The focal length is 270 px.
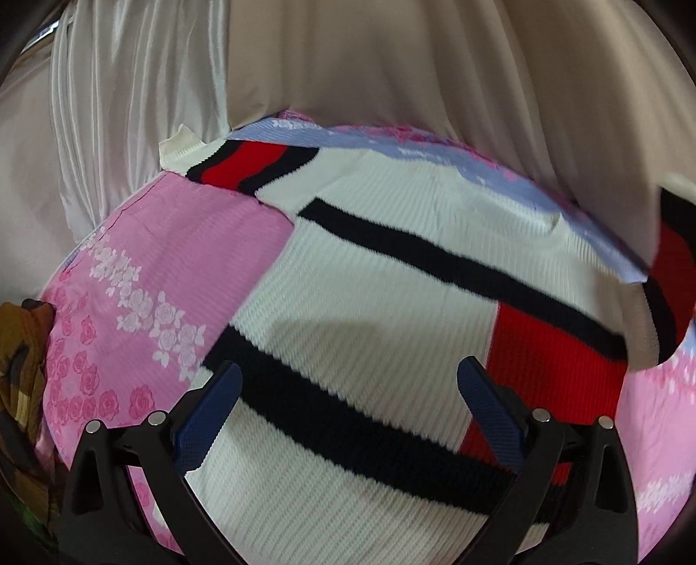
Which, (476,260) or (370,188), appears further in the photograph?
(370,188)

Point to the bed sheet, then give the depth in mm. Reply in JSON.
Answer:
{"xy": [165, 261], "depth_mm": 285}

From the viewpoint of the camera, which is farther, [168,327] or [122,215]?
[122,215]

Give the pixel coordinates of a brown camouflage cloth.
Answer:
(22,348)

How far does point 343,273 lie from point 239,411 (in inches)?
6.38

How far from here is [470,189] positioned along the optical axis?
36.2 centimetres

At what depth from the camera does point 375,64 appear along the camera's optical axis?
1.441 ft

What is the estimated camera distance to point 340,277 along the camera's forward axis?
0.870 feet

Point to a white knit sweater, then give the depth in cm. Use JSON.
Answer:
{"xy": [361, 304], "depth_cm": 24.8}

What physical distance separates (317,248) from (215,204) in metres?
0.199

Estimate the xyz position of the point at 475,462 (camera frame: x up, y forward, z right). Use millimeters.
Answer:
(-145, 165, 104)

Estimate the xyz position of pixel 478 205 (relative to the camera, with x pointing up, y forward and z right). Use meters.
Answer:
(0.114, 0.342, 0.188)

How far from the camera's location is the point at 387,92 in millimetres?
493

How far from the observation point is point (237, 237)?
0.319m

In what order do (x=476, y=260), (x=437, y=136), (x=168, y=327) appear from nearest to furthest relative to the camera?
(x=168, y=327)
(x=476, y=260)
(x=437, y=136)

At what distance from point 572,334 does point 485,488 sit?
20.3cm

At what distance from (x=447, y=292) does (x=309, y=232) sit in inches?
6.47

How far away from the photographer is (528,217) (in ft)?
1.112

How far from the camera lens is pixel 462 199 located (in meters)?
0.345

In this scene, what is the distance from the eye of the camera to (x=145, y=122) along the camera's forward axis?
32.2 centimetres
